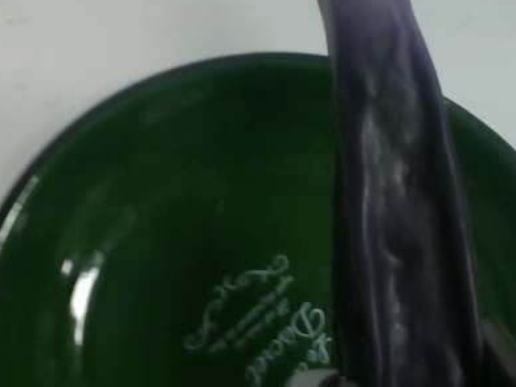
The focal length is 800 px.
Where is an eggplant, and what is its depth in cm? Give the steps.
Pixel: (402, 276)
Endpoints: (334, 200), (460, 183)
Size in pixels = √((460 - 334)² + (200 - 183)²) = 127 px
Physical size ≈ 2.7 cm
Depth = focal length × physical size / size in pixels = 800 × 2.7 / 127 = 17.0 cm
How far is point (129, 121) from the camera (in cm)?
30.8
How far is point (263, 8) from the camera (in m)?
0.378
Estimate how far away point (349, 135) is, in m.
0.174
